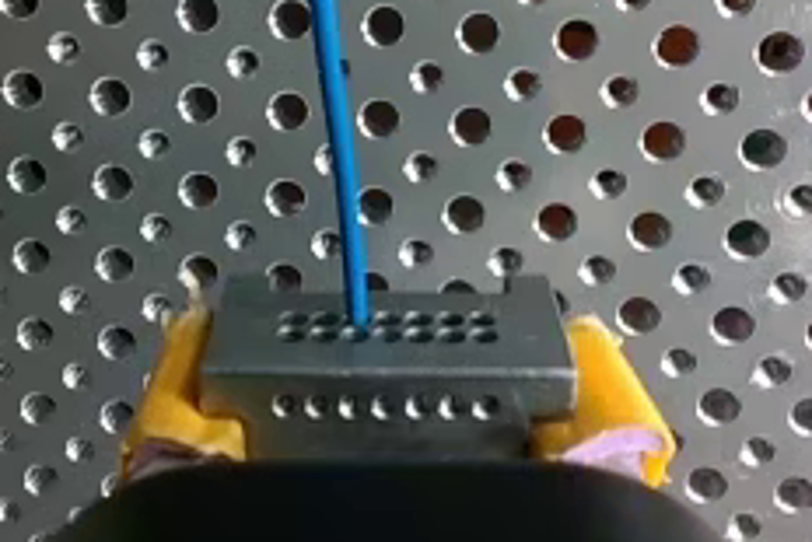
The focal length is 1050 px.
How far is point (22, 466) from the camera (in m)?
0.266
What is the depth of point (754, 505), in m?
0.244
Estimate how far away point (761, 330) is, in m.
0.231
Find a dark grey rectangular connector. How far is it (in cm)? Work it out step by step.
Location: (432, 386)
Opposite edges: (204, 367), (572, 367)
Size in pixels = 572 - 204 = 368 px
Actual size ≈ 4.0 cm
Distance from the camera = focal length · actual size / size in pixels = 1050 · 4.0 / 368 = 11.4 cm
